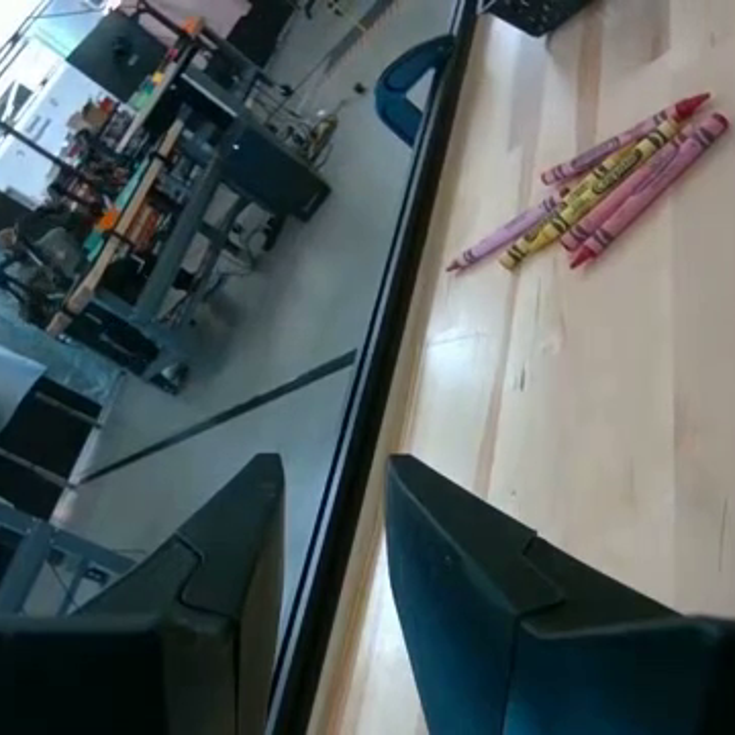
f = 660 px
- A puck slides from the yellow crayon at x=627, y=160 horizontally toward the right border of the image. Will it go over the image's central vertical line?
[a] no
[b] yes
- [a]
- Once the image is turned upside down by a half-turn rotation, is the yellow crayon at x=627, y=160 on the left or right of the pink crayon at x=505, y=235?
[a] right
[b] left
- [b]
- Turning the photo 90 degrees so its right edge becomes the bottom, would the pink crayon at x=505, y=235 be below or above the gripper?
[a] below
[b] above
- [a]
